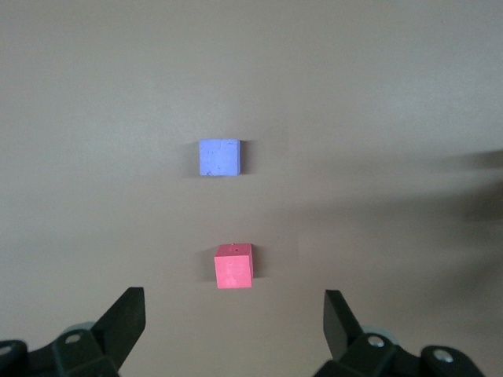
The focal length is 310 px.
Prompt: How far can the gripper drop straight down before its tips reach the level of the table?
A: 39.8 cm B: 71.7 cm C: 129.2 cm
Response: A

